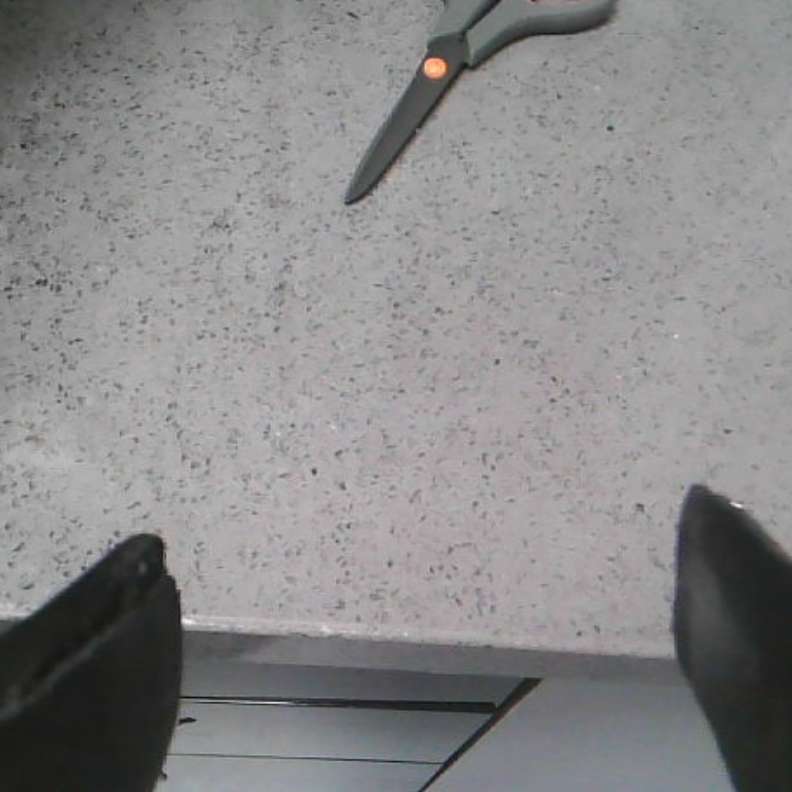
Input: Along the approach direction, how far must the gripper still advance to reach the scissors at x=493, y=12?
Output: 32.2 cm forward.
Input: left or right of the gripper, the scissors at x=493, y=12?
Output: I'd say right.
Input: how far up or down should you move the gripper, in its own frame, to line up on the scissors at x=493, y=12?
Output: It's 8.0 cm up in the gripper's frame.
